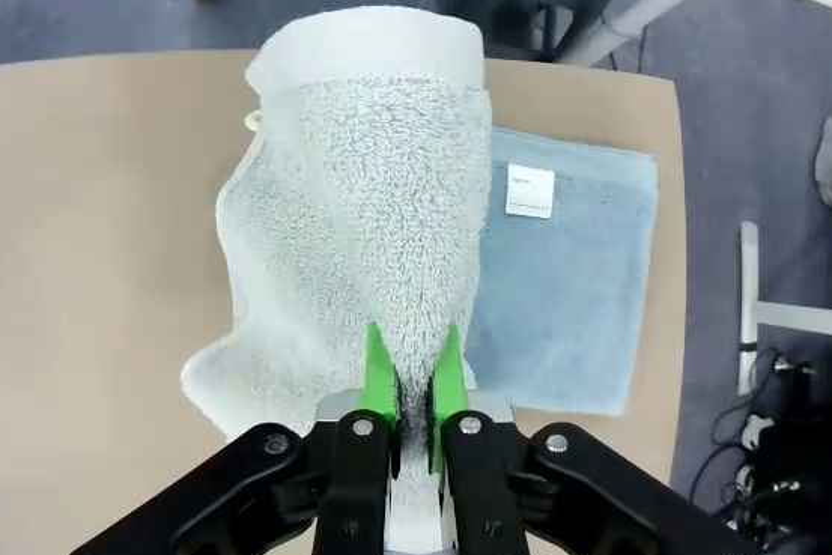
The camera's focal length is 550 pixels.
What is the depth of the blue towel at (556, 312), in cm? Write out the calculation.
Real span ~ 17.6 cm
Endpoints: (544, 409), (578, 145)
Span in pixels = sqrt((578 - 544)**2 + (409 - 145)**2) = 266 px
Distance = focal length * real span / span in pixels = 550 * 17.6 / 266 = 36.4 cm
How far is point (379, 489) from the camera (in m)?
0.088
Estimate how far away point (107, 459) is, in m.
0.317
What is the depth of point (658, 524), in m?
0.074
